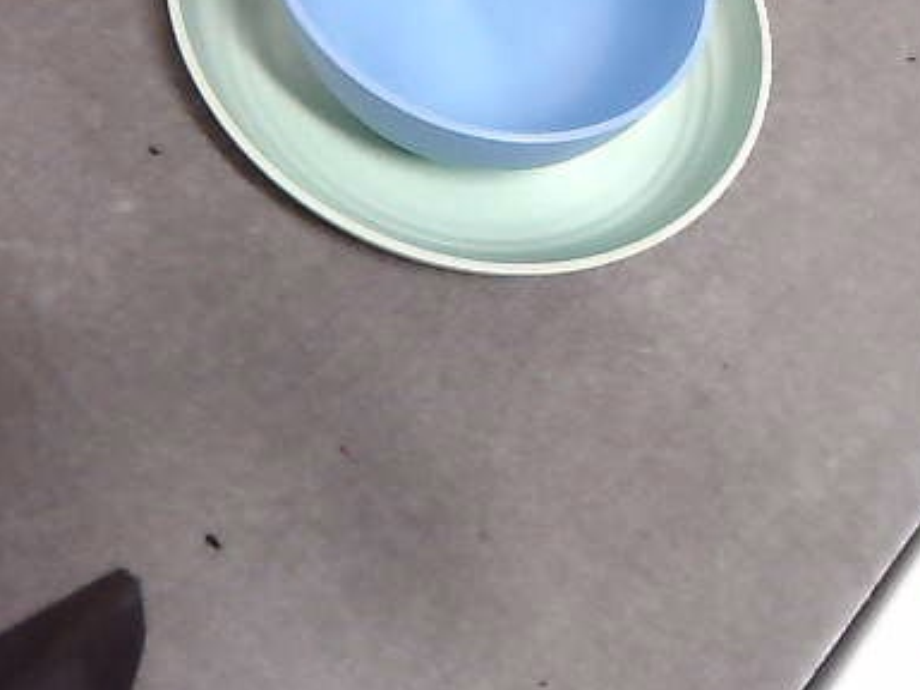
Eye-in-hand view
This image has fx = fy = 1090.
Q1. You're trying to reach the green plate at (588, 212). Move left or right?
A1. Right, judging by the image.

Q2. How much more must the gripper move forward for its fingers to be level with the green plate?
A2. Estimated 24 centimeters.

